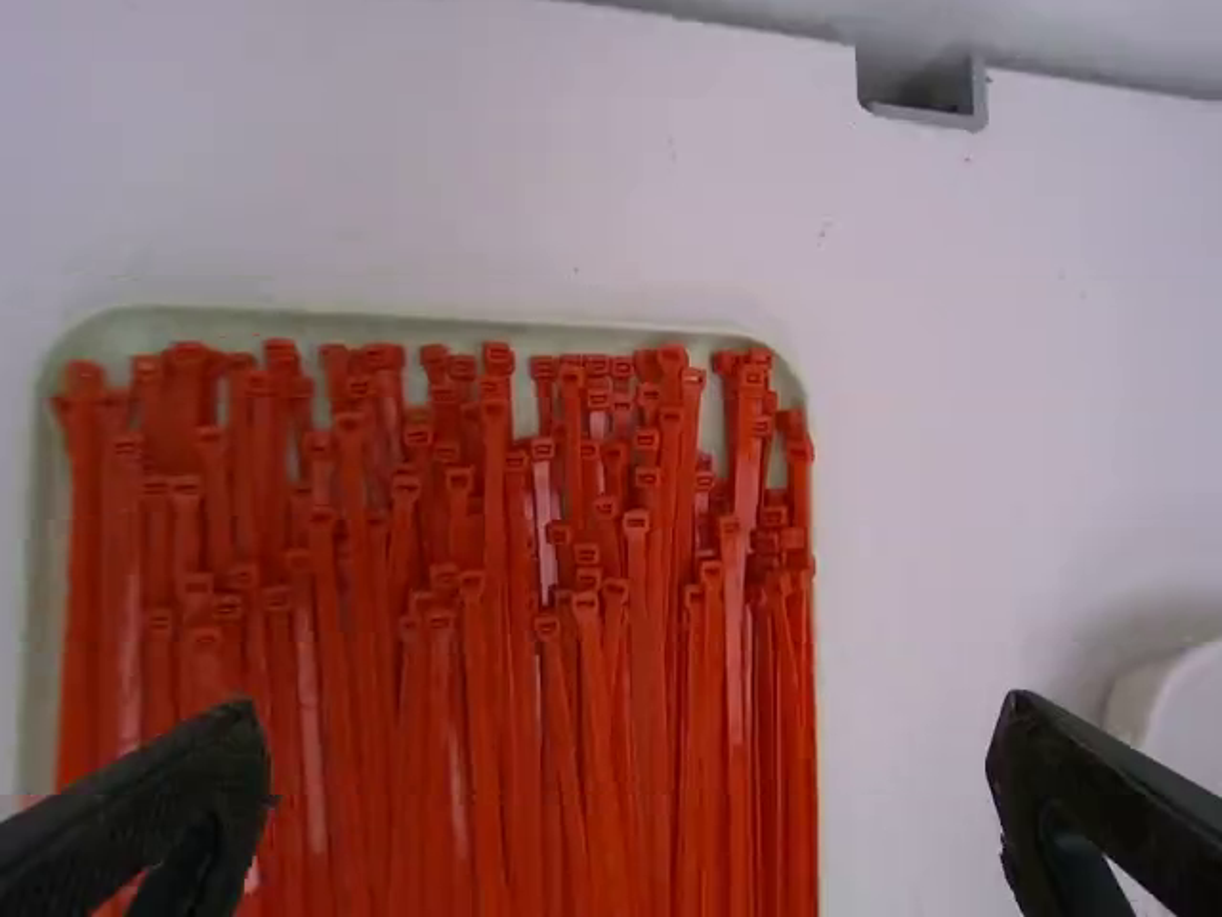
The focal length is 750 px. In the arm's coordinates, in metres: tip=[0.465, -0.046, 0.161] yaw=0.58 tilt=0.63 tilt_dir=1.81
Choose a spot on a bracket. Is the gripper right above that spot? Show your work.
Bracket: at (923, 86)
Spot straight below the gripper: (515, 631)
Gap right in the picture ≈ 0.192 m
Gap up in the picture ≈ 0.247 m
Picture right, in the arm's axes = (cos(yaw), sin(yaw)) = (cos(0.58), sin(0.58)) = (0.836, 0.548)
Picture up, in the arm's axes = (-sin(yaw), cos(yaw)) = (-0.548, 0.836)
Move = gap right · picture right + gap up · picture up = 0.192 · (0.836, 0.548) + 0.247 · (-0.548, 0.836) = (0.025, 0.312) m
Goal = tip + move = (0.465, -0.046) + (0.025, 0.312) = (0.490, 0.266) m
Length of the move = √(0.025² + 0.312²) = 0.313 m
Lined up (within 0.02 m)? 0.313 ≥ 0.02, so no
